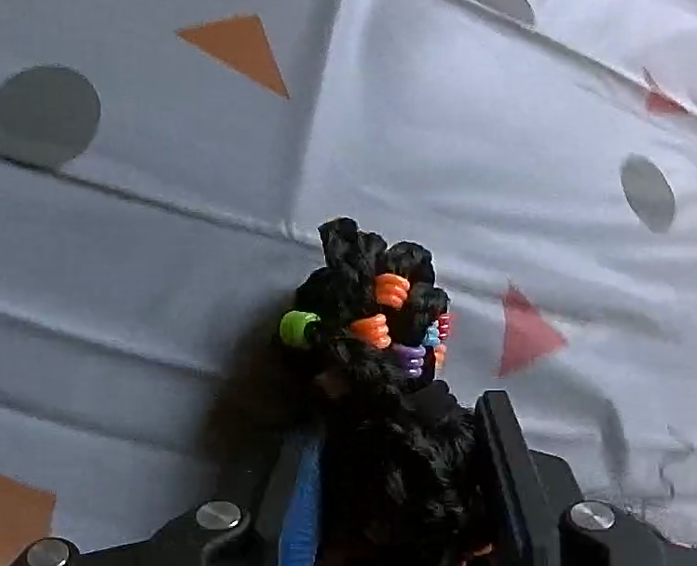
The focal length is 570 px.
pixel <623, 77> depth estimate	8.2 inches
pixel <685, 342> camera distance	7.1 inches
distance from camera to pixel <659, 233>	7.4 inches
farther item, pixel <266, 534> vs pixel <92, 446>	Pixel <92, 446>
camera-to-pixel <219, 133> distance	5.5 inches
